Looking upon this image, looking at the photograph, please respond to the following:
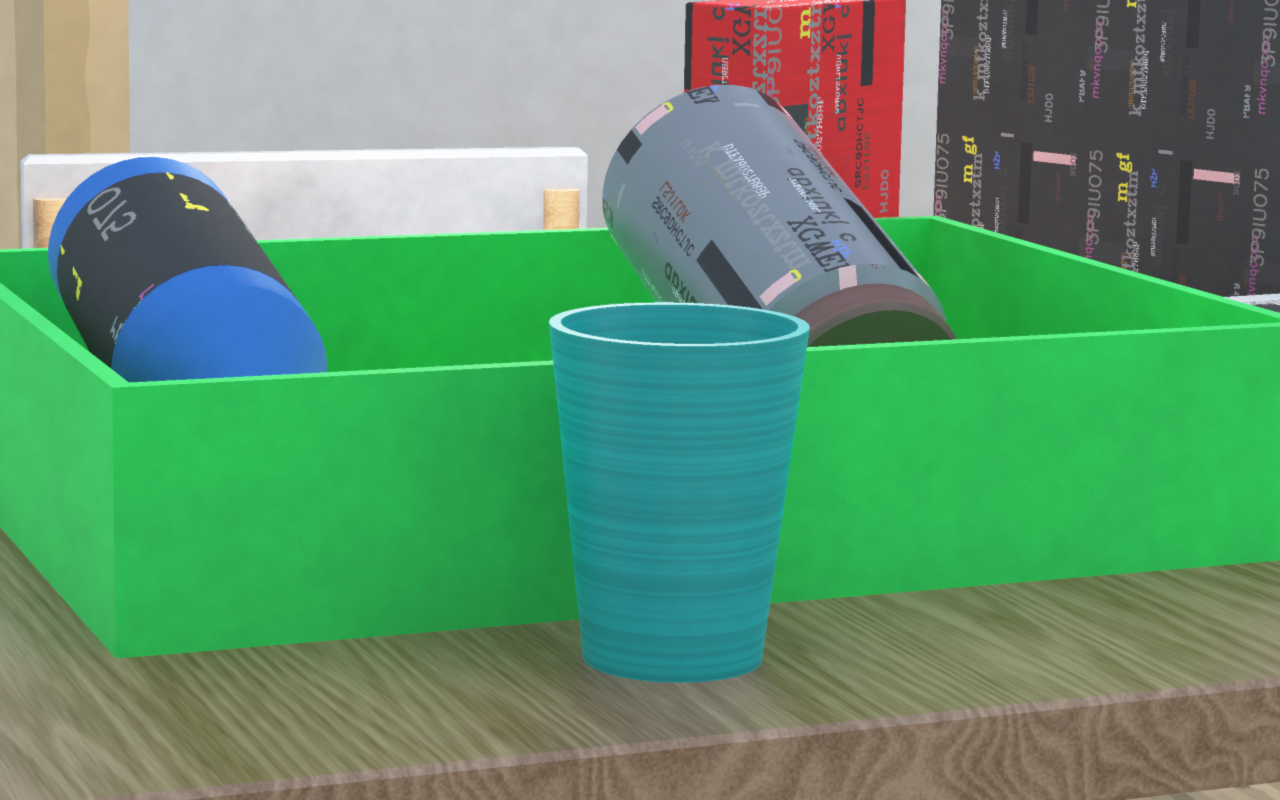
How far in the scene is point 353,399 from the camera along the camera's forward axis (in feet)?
2.900

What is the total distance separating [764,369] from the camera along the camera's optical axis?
0.841m

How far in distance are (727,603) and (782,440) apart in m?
0.046

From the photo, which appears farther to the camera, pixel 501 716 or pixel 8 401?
pixel 8 401

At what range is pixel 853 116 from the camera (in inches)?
49.09

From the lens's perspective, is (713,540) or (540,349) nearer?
(713,540)

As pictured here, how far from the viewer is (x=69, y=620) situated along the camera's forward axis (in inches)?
35.84

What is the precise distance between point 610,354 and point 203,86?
13.097 feet

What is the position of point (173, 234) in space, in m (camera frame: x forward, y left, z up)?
(1.000, 0.146, 0.052)

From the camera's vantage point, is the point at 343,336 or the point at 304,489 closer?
the point at 304,489

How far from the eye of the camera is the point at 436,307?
1159mm

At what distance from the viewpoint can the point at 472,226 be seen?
240.3cm

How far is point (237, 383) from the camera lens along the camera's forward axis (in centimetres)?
87.1

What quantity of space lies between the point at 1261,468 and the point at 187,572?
342 millimetres

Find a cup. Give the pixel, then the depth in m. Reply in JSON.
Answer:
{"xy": [676, 479], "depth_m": 0.842}

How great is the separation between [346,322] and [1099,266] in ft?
0.877

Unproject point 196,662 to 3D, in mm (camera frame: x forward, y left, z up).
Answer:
(870, 120, -71)

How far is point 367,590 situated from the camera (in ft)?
2.939
